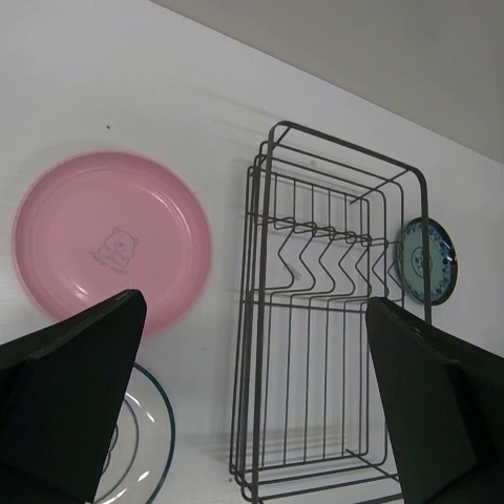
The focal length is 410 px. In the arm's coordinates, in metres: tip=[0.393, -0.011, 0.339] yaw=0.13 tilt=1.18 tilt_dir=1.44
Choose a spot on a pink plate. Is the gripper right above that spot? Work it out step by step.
Pink plate: at (107, 223)
Going straight down, the gripper lands at: (95, 330)
Gap right in the image ≈ 0.001 m
Gap up in the image ≈ 0.112 m
Image right, in the arm's axes = (cos(yaw), sin(yaw)) = (cos(0.13), sin(0.13)) = (0.992, 0.130)
Image up, in the arm's axes = (-sin(yaw), cos(yaw)) = (-0.130, 0.992)
Move = gap right × image right + gap up × image up = 0.001 × (0.992, 0.130) + 0.112 × (-0.130, 0.992) = (-0.014, 0.111) m
Target = tip + move = (0.393, -0.011) + (-0.014, 0.111) = (0.379, 0.100) m
Length of the move = √((-0.014)² + 0.111²) = 0.112 m
Lined up (within 0.02 m)? 0.112 ≥ 0.02, so no
